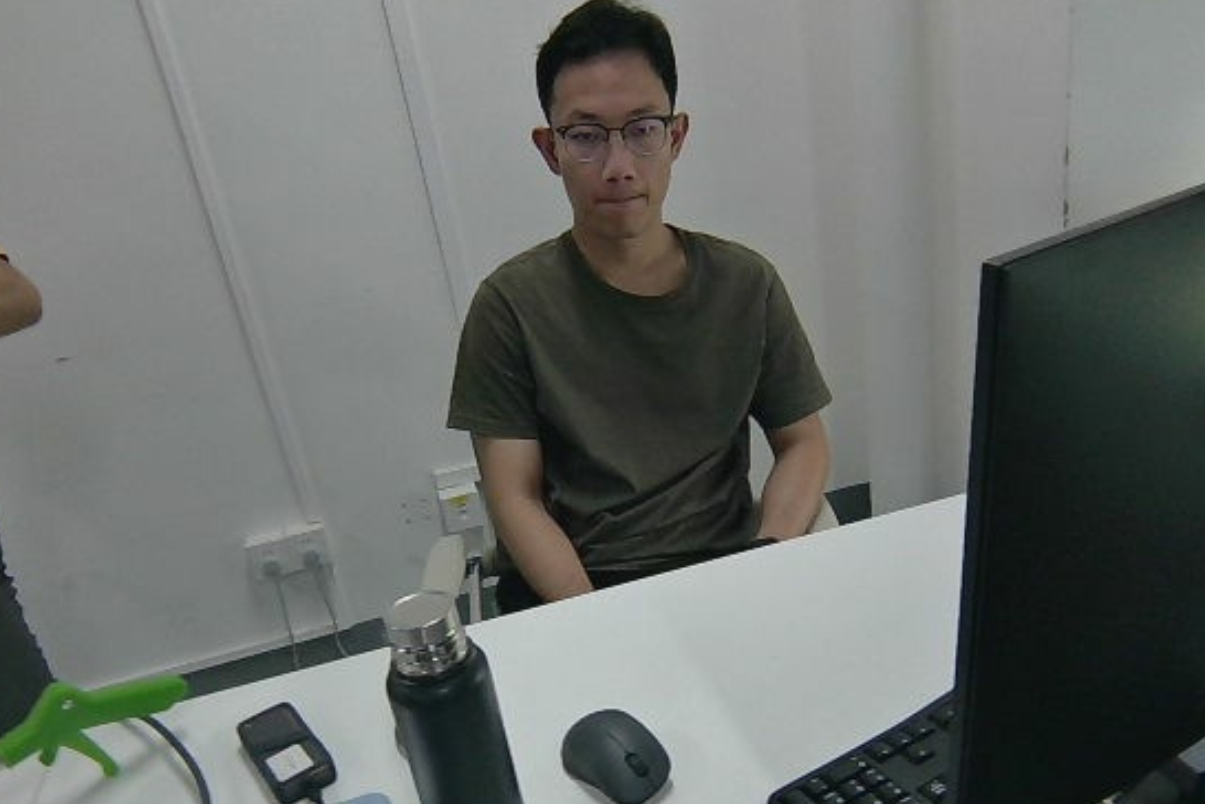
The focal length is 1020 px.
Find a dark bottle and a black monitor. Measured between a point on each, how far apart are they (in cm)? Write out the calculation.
Dark bottle: at (438, 681), depth ≈ 66.3 cm
Black monitor: at (1139, 515), depth ≈ 46.1 cm
Gap across the image ≈ 36.8 cm
Depth gap = 66.3 - 46.1 = 20.2 cm
Straight-line distance = √(gap across the image² + depth gap²) = √(36.8² + 20.2²) = 42.0 cm
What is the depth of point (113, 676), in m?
2.299
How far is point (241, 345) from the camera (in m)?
2.080
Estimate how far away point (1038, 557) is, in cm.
44.1
